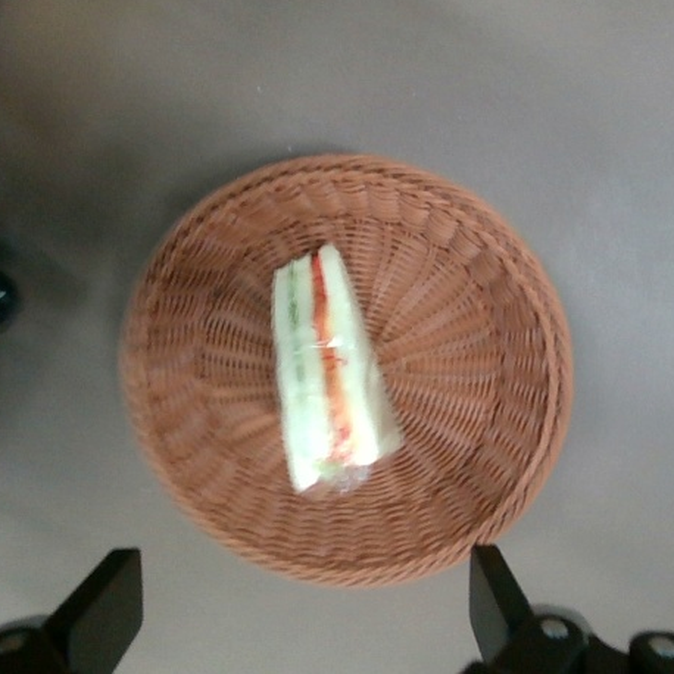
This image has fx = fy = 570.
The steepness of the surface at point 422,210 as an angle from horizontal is 60°.
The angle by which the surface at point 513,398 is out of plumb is 27°.
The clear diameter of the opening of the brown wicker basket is 27.4 cm.
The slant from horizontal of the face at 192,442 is 51°.
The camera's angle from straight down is 16°.
